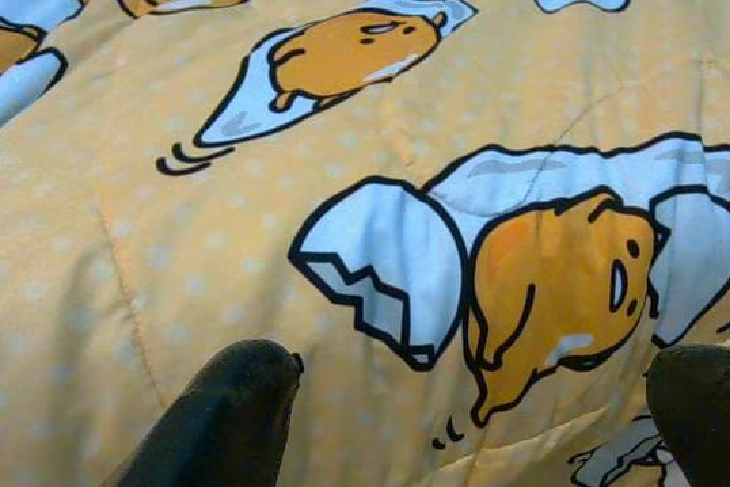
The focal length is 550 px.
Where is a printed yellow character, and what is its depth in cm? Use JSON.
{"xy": [559, 269], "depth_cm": 34.8}
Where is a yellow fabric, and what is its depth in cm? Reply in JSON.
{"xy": [685, 109], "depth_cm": 40.1}
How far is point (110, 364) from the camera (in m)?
0.28
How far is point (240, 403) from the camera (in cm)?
7.8
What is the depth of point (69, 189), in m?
0.31
